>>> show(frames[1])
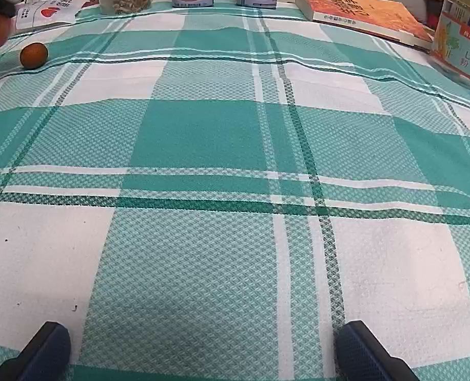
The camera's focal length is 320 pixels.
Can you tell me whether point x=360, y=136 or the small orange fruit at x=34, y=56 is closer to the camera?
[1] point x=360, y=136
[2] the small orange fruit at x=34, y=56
[1]
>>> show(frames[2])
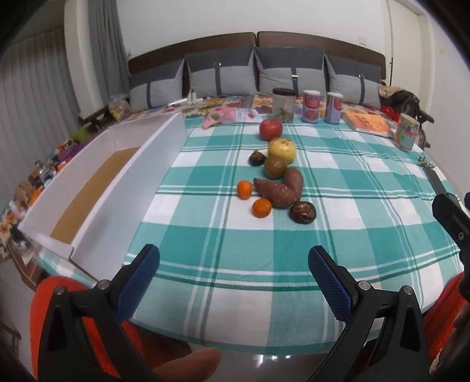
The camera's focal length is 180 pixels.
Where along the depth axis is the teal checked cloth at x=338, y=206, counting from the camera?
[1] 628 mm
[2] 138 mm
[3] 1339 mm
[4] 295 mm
[4]
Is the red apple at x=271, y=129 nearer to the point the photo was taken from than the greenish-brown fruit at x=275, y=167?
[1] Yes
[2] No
[2]
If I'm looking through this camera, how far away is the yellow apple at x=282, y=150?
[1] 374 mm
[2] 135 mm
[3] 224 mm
[1]
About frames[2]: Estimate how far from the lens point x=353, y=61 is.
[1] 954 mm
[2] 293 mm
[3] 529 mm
[1]
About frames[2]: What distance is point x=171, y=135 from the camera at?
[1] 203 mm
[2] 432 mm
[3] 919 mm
[2]
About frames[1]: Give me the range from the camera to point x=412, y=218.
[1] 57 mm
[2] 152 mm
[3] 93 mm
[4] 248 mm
[2]
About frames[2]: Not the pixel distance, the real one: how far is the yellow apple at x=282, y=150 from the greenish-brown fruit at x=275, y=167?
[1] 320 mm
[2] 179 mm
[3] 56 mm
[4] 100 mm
[3]
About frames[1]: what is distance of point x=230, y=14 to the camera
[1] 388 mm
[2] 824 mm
[1]
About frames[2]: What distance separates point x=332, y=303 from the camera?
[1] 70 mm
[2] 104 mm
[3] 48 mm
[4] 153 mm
[1]
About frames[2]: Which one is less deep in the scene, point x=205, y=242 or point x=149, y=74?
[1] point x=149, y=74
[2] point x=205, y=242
[2]
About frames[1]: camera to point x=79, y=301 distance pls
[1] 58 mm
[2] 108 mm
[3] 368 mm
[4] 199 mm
[2]
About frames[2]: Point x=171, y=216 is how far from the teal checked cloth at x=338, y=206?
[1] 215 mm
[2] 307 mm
[2]
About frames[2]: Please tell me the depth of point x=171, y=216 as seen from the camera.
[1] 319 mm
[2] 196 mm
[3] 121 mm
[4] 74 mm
[1]
